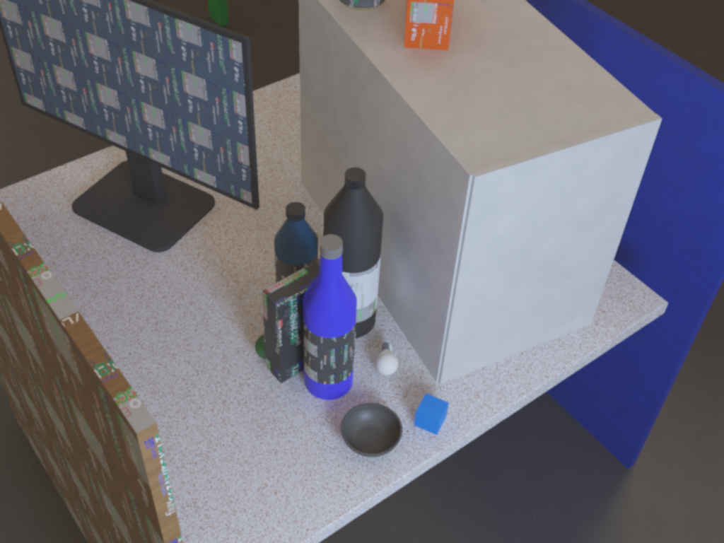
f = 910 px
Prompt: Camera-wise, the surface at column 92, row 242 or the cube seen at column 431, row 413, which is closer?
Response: the cube seen at column 431, row 413

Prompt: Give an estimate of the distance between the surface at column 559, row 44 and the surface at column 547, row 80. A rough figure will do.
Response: 0.1 meters

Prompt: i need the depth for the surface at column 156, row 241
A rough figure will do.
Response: 1.6 meters

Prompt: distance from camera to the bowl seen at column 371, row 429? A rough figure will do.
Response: 1.3 meters

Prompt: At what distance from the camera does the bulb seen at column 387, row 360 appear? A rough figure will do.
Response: 1.4 meters

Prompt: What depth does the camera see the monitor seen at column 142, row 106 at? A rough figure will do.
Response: 1.5 meters

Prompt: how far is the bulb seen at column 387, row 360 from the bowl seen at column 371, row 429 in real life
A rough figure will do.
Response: 0.1 meters

